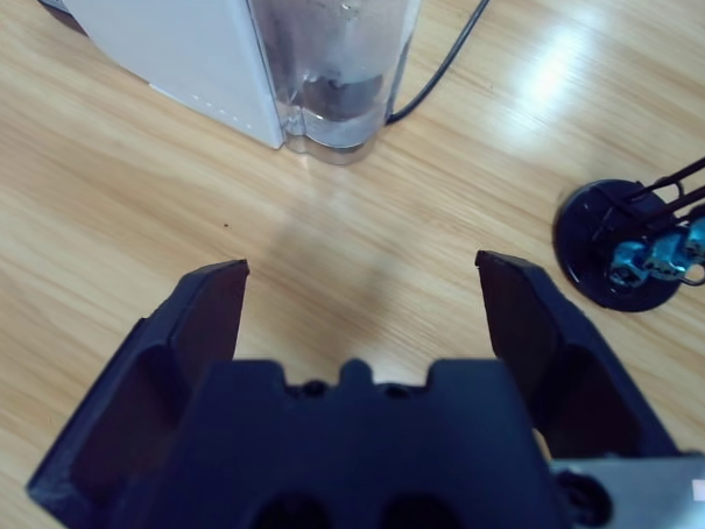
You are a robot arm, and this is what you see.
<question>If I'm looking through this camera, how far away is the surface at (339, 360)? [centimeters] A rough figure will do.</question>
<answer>25 cm</answer>
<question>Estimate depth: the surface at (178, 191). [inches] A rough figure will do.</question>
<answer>11 in</answer>
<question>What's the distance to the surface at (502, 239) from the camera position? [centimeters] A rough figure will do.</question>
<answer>28 cm</answer>
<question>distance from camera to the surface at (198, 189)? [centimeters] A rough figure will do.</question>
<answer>28 cm</answer>
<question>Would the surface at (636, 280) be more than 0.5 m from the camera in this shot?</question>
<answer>no</answer>
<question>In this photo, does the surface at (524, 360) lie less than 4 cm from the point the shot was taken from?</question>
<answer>no</answer>
